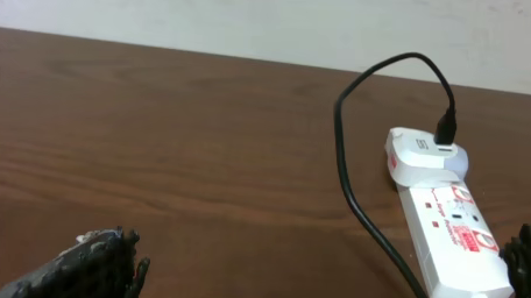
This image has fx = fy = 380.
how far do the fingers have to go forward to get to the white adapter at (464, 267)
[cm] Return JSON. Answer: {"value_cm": 13.5}
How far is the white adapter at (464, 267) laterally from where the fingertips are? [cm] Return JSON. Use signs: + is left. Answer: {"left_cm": -10.8}
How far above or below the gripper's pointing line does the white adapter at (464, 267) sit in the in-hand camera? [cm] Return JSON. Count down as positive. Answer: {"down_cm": 13.5}
